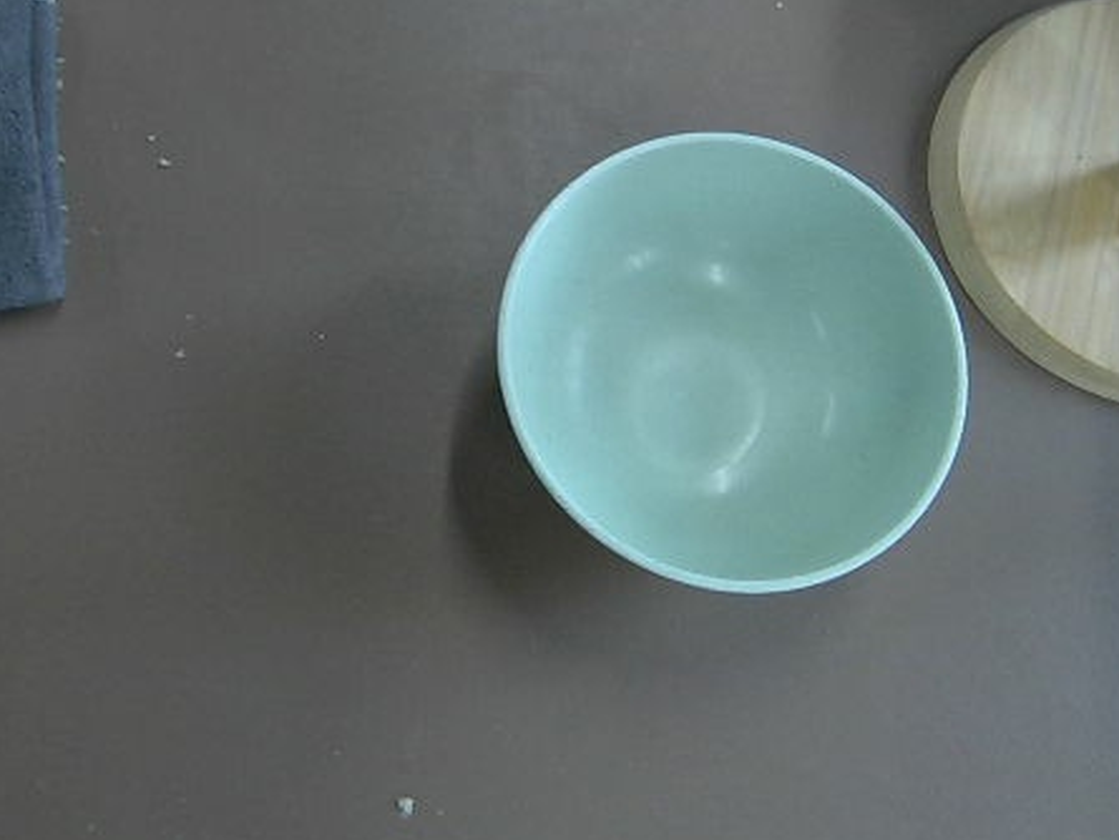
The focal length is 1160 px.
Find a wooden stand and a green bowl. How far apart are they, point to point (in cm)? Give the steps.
Wooden stand: at (1085, 127), depth ≈ 40.3 cm
Green bowl: at (738, 375), depth ≈ 37.3 cm
Gap in the image plane ≈ 15.4 cm
Depth gap = 40.3 - 37.3 = 3.0 cm
Total distance = sqrt(gap in the image plane^2 + depth gap^2) = sqrt(15.4^2 + 3.0^2) = 15.7 cm
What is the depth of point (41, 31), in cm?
39.7
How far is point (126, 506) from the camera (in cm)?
36.5
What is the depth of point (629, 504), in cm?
34.9
